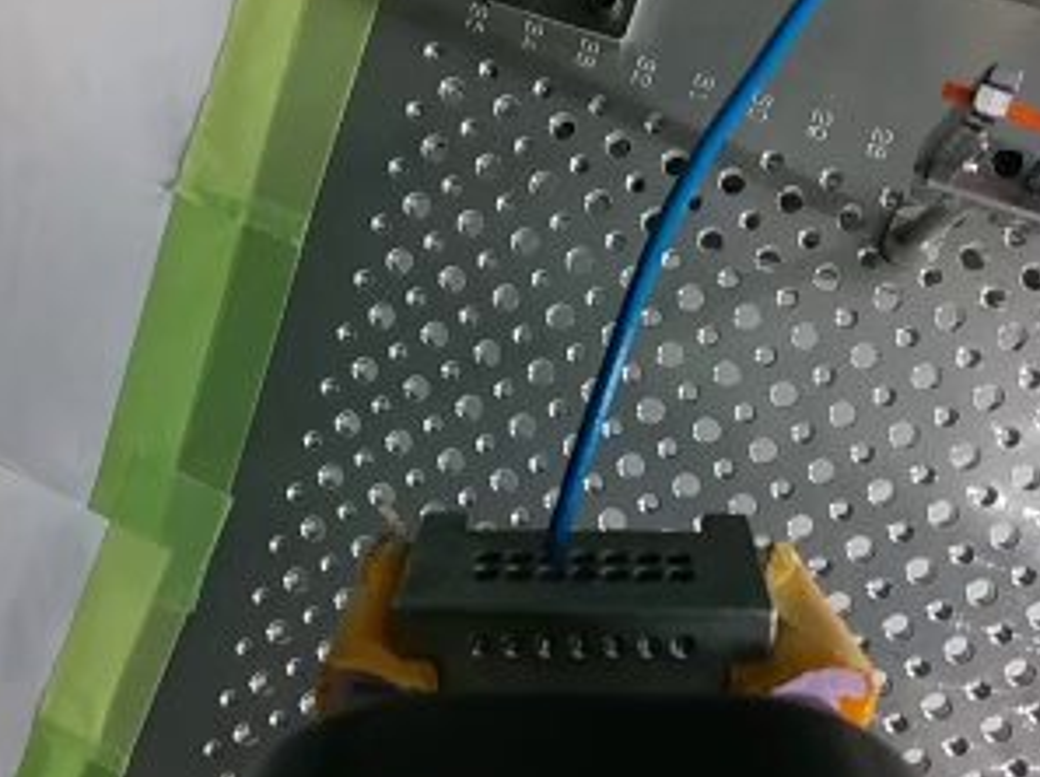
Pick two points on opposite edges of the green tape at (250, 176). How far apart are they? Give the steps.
True size: about 5.0 cm
Opposite edges: (124, 383), (252, 421)
Apparent size = sqrt((252 - 124)^2 + (421 - 383)^2) = 134 px
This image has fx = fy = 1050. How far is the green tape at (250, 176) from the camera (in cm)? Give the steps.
Depth = focal length * true size / apparent size = 1050 * 5.0 / 134 = 39.2 cm
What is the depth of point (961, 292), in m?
0.338
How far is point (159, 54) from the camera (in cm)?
37.4
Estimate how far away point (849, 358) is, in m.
0.345
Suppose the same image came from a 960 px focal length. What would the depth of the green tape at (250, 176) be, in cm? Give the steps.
Depth = focal length * true size / apparent size = 960 * 5.0 / 134 = 35.8 cm
